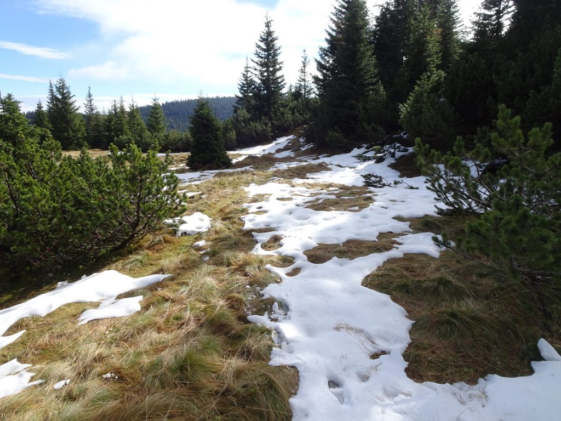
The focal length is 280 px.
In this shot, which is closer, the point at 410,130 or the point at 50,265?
the point at 50,265

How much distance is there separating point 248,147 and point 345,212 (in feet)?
70.6

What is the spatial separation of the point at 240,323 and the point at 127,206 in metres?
3.06

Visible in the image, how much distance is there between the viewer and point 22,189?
411 centimetres

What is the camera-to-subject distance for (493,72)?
8047 mm

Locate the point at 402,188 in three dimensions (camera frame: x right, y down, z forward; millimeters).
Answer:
(3471, -629, 7863)

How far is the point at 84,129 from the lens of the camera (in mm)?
31688

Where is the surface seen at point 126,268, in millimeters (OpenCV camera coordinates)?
(-2480, 933, 4477)

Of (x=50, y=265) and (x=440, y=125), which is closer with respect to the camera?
(x=50, y=265)

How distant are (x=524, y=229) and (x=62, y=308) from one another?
191 inches

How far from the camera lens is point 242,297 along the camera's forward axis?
316 centimetres

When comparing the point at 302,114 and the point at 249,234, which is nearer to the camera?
the point at 249,234

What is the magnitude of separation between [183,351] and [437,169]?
3878mm

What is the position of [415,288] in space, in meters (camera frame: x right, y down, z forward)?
(1.50, 0.87, 3.08)

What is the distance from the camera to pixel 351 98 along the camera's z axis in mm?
16297

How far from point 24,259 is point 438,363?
5.90m

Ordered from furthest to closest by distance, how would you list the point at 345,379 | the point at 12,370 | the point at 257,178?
the point at 257,178 → the point at 12,370 → the point at 345,379

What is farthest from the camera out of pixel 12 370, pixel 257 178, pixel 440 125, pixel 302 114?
pixel 302 114

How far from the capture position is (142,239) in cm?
538

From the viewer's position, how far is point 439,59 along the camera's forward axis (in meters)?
14.0

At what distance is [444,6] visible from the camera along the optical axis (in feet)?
85.5

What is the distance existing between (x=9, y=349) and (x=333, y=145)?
14.8 meters

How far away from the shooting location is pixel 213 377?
2.11 meters
